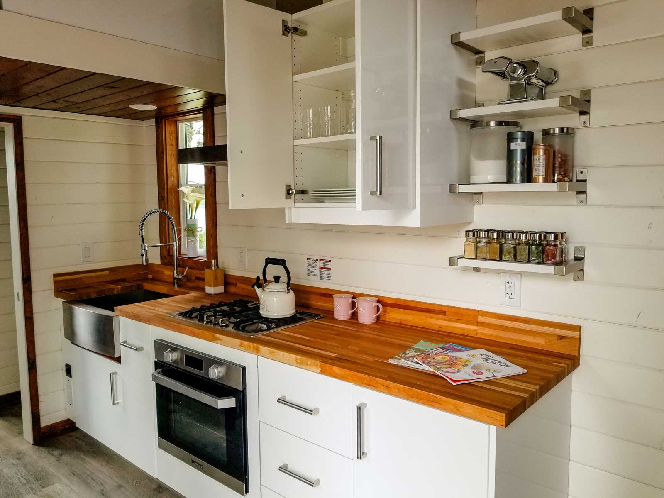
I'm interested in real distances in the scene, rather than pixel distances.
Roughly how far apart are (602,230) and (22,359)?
3203mm

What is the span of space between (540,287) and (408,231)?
596 mm

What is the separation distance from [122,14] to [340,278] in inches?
59.5

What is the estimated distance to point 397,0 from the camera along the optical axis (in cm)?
176

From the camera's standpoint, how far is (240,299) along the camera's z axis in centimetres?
295

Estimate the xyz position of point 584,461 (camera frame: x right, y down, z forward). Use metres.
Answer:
(0.89, 0.75, 1.86)

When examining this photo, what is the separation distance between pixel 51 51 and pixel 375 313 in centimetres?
168

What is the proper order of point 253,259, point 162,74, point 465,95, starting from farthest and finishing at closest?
point 253,259
point 162,74
point 465,95

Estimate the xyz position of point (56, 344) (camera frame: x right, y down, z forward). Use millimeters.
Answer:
(-1722, 596, 3297)

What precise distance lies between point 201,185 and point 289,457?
1.94 m

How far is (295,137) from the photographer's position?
7.66 ft

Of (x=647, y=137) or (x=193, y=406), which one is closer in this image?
(x=647, y=137)

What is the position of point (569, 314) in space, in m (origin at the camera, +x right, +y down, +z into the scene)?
(0.84, 0.23, 1.86)

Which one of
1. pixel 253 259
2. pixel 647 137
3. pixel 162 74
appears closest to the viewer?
pixel 647 137

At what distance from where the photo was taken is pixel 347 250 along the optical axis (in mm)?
2520

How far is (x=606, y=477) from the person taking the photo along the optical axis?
182cm

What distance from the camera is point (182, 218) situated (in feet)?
11.6

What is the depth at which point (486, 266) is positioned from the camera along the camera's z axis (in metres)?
1.85

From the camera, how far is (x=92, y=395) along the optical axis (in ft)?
10.0

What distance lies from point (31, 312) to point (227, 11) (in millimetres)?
2197

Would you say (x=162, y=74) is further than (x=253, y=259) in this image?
No

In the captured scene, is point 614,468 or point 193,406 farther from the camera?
point 193,406

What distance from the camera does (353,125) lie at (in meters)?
2.11
